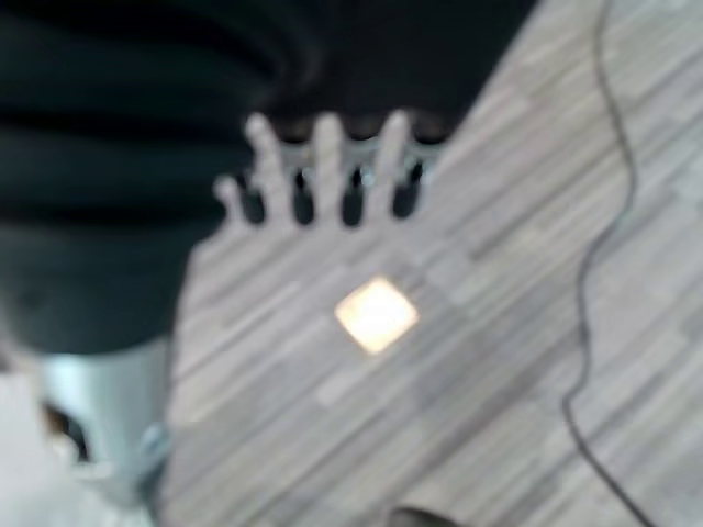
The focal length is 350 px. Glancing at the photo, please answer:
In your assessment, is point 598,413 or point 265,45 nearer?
point 265,45

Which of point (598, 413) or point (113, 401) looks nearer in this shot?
point (113, 401)

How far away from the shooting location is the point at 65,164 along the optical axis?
6.2 cm

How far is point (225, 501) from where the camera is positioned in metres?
0.553

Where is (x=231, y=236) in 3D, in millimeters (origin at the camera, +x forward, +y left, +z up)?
(739, 221, 93)

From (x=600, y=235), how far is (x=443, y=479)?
0.486 m

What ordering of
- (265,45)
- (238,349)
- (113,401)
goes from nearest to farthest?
(265,45) < (113,401) < (238,349)

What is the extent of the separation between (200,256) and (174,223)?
70.5 cm

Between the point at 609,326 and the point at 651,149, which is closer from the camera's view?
the point at 609,326

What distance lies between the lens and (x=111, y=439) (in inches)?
6.04

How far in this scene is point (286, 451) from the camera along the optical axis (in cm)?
56.1

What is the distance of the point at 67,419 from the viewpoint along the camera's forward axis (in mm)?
132

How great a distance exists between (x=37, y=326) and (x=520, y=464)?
596 millimetres

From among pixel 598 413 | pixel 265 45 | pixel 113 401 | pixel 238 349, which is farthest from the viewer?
pixel 238 349

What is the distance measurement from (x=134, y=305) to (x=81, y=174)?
0.038 meters

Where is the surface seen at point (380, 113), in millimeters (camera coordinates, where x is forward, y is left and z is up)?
(88, -12, 42)

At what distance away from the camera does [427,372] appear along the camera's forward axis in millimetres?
562

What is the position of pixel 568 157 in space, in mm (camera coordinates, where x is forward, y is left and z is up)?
(667, -447, 235)

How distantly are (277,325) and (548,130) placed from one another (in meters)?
0.660

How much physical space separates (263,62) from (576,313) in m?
0.651

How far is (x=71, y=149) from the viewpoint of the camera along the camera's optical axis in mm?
61

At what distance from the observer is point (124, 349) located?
104 mm

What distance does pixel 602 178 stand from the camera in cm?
64.0
